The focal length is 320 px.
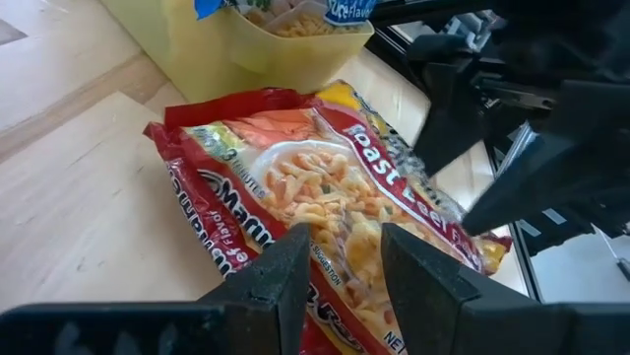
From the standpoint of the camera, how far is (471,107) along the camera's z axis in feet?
0.647

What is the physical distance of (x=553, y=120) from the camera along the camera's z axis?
5.44 inches

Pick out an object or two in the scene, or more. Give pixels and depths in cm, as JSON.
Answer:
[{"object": "yellow bin", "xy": [246, 59], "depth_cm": 14.9}]

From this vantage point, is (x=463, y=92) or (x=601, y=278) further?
(x=601, y=278)

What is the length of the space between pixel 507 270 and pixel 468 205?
0.062 metres

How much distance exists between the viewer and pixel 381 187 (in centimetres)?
13.5

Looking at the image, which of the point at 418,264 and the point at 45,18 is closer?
the point at 418,264

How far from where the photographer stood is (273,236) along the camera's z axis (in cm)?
11.4

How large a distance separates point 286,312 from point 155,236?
86 millimetres

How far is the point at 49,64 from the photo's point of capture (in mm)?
148

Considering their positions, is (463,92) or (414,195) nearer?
(414,195)

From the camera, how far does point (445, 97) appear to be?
7.59 inches

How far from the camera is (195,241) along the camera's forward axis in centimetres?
13.5

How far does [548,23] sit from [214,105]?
0.168 metres

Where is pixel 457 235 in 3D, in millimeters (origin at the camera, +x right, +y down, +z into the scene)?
(63, 25, 143)

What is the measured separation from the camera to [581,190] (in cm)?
13.9

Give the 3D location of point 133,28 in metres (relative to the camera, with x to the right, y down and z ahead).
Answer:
(-0.106, -0.087, 0.181)
